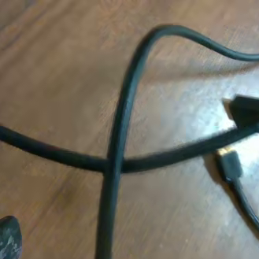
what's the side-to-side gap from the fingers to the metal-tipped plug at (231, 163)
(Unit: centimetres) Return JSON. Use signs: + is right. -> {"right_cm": 6.0}
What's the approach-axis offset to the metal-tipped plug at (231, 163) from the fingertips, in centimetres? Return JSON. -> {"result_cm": 8.8}
